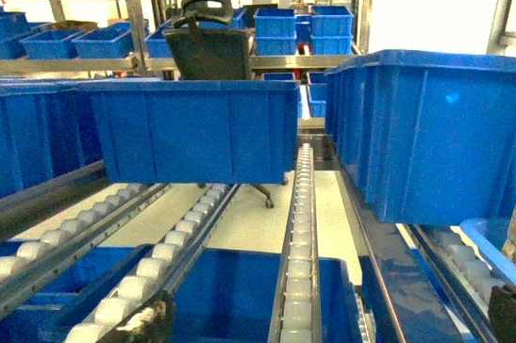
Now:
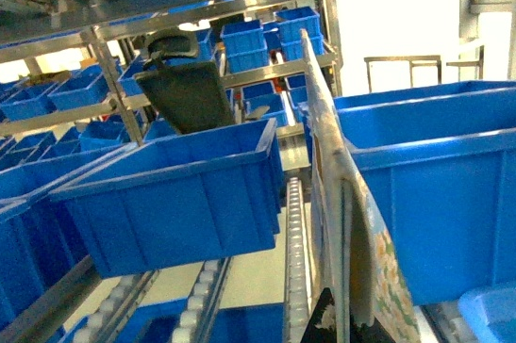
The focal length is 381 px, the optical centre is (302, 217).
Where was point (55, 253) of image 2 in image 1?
[68, 146]
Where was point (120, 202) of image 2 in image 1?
[144, 106]
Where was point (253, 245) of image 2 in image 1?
[263, 176]
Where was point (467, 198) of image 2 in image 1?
[489, 119]
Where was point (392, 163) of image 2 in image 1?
[428, 64]
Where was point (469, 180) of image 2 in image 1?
[494, 100]
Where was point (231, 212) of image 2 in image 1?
[249, 138]
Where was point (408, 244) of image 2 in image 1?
[426, 155]
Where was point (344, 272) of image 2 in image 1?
moved
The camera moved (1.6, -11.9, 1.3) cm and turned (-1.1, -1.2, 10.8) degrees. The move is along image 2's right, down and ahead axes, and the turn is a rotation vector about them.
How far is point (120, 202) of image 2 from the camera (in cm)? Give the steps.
In image 1: (144, 106)
Lens distortion: small
With the camera's turn undone = (144, 106) rotated by (1.1, 1.2, -10.8) degrees = (134, 130)
Parallax in y = 130 − 202 = -72 px
Pixels from centre = 130 − 217 = -87 px
Depth = (focal length × move down − pixels from centre × move ahead) ÷ parallax = (381 × (-11.9) − (-87) × 1.3) ÷ (-72) = (-4533.9 − (-113.1)) ÷ (-72) = -4420.8 ÷ (-72) = 61.4 cm
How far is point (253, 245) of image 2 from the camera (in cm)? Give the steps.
In image 1: (263, 176)
Lens distortion: small
With the camera's turn undone = (263, 176) rotated by (1.1, 1.2, -10.8) degrees = (263, 176)
Parallax in y = 176 − 245 = -69 px
Pixels from centre = 176 − 217 = -41 px
Depth = (focal length × move down − pixels from centre × move ahead) ÷ parallax = (381 × (-11.9) − (-41) × 1.3) ÷ (-69) = (-4533.9 − (-53.3)) ÷ (-69) = -4480.6 ÷ (-69) = 64.9 cm
